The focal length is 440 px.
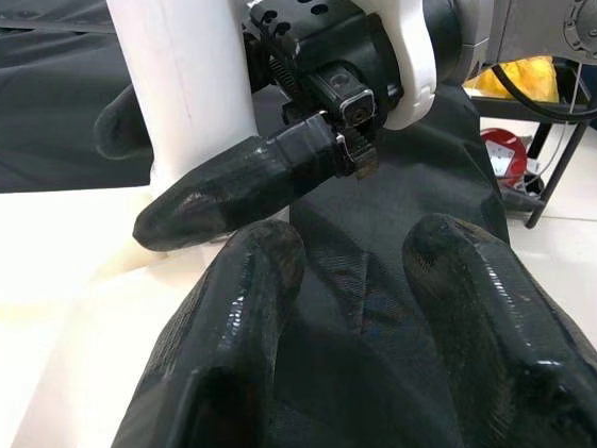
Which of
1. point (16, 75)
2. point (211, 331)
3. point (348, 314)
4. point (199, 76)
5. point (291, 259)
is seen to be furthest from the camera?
point (16, 75)

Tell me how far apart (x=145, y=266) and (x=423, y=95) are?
0.12 metres

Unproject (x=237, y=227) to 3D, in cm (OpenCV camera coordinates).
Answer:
(-1.7, 0.1, 12.6)

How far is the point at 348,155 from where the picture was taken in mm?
132

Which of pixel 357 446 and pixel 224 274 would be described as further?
pixel 357 446

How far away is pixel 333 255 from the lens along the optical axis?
20.5 centimetres

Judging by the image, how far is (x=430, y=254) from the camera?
0.09 m

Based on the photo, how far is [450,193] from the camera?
0.24 meters

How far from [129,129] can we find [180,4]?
0.06 meters

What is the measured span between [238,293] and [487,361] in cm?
3.8

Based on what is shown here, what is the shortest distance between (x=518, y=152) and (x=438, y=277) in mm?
960

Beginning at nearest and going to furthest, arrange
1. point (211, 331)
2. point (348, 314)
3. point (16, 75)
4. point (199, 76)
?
point (211, 331), point (199, 76), point (348, 314), point (16, 75)

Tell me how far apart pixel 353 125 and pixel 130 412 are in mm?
100

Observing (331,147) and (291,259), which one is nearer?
(291,259)

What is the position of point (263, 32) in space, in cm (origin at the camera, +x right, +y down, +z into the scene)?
(-1.2, -6.6, 14.7)

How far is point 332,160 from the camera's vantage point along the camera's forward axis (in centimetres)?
12.9

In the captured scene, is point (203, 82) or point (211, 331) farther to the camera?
point (203, 82)

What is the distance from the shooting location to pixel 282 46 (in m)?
0.14

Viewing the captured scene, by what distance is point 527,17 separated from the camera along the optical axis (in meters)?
0.16

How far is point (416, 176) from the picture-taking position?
24.6 centimetres

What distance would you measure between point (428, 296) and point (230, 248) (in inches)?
1.62

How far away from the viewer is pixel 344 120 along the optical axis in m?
0.13

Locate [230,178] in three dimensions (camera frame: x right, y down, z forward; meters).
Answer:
(-0.019, -0.013, 0.120)
